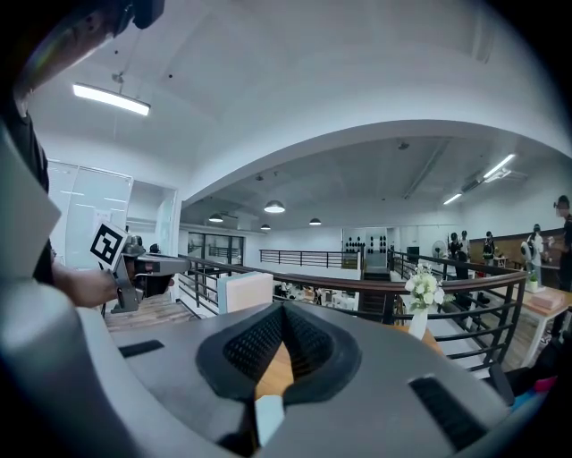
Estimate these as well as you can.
### Say the depth of point [324, 165]. Reply in plain English.
10.9 feet.

### Say the depth of point [394, 213]. Reply in plain English.
14.6 feet.

### Say the depth of point [177, 248]. Reply in plain English.
7.5 feet.

### Say the depth of point [296, 113]. Reply in plain English.
3.6 feet.

### Say the depth of point [403, 157]. Reply in plain English.
8.0 feet.

### Say the depth of point [297, 266]. Reply in plain English.
20.2 feet.

